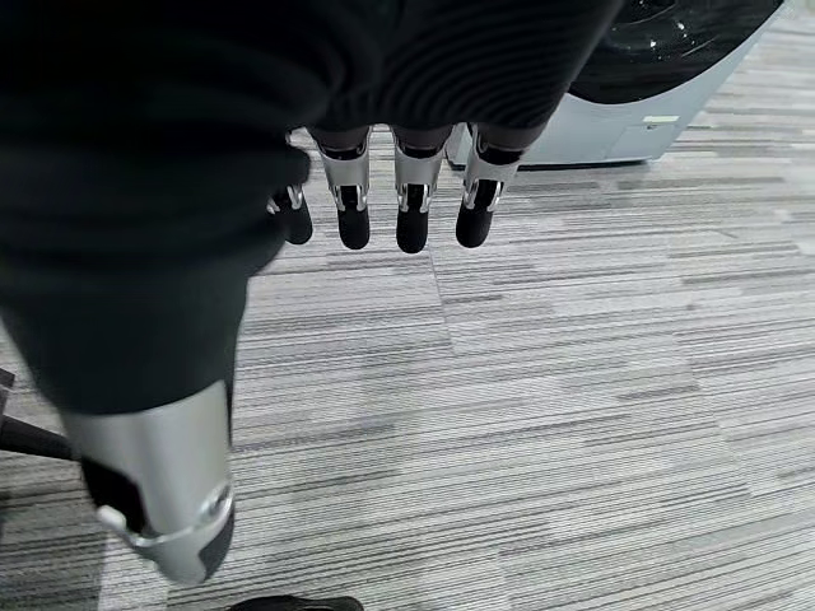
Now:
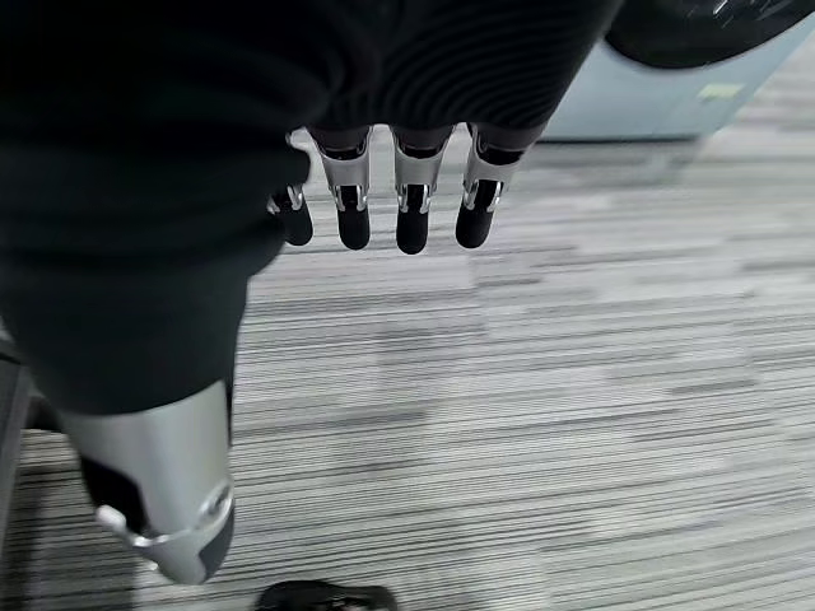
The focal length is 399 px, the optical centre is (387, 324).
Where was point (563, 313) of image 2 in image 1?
[521, 327]
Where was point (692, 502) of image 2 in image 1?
[640, 502]
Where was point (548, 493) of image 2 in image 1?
[508, 498]
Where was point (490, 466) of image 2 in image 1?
[454, 475]
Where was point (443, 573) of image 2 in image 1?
[408, 582]
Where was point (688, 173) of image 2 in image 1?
[635, 196]
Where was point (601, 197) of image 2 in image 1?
[555, 218]
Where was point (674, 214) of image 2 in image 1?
[621, 233]
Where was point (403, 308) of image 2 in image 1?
[370, 324]
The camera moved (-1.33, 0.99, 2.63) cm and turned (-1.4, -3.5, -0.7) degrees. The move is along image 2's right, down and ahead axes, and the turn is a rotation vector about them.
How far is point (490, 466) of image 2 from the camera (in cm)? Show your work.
In image 1: (454, 475)
Lens distortion: small
With the camera's turn undone = (454, 475) rotated by (1.4, 3.5, 0.7) degrees = (477, 467)
Parallax in x = 477 - 490 = -13 px
Pixels from centre = 477 - 387 = 90 px
Depth = (focal length * move right - pixels from centre * move ahead) / parallax = (399 * (-1.33) - 90 * 2.63) / (-13) = (-530.67 - 236.7) / (-13) = -767.37 / (-13) = 59.0 cm
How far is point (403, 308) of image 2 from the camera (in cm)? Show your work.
In image 1: (370, 324)
Lens distortion: small
With the camera's turn undone = (370, 324) rotated by (1.4, 3.5, 0.7) degrees = (394, 314)
Parallax in x = 394 - 403 = -9 px, too small to triangulate
Depth by eye: about 68.0 cm
